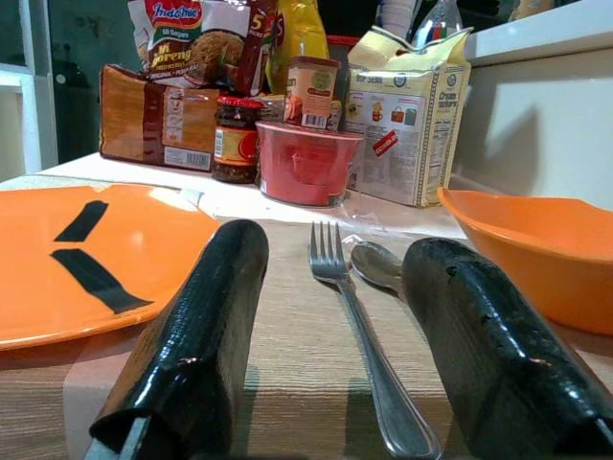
The 3D distance between pixel column 239, row 189 and pixel column 569, row 27 comes to four hundred millimetres.
Seen from the camera, pixel column 419, row 254 lies at a depth of ninety-six millimetres.
Looking through the camera, pixel column 172, row 90 is about five hundred twenty-five millimetres away.
Checking pixel column 36, row 337 against pixel column 599, row 72, the farther from the camera turns out to be pixel column 599, row 72.
A string stretched from pixel column 172, row 90 to pixel column 599, row 72 would measure five hundred millimetres.
Measured from the camera, pixel column 569, row 27 is three hundred ninety millimetres away.
